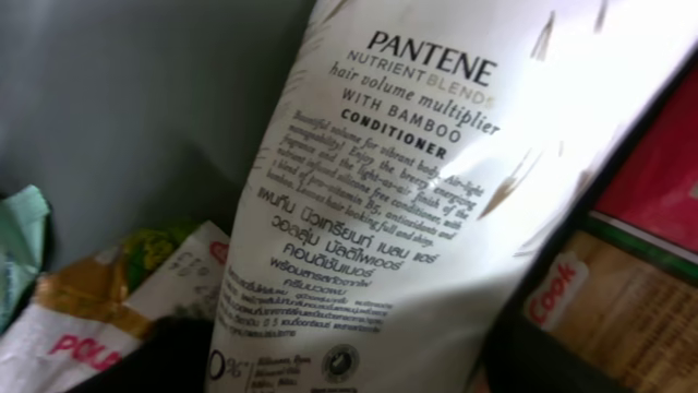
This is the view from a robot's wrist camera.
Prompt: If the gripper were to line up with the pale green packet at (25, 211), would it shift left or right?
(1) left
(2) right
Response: 1

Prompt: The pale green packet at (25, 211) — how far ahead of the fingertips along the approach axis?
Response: 1.8 centimeters

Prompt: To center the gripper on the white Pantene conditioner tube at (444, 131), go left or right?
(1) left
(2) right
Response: 2

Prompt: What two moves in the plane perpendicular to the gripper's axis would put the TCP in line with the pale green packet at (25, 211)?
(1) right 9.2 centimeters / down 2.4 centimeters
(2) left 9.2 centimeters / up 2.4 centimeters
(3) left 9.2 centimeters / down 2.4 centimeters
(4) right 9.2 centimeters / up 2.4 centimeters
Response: 2

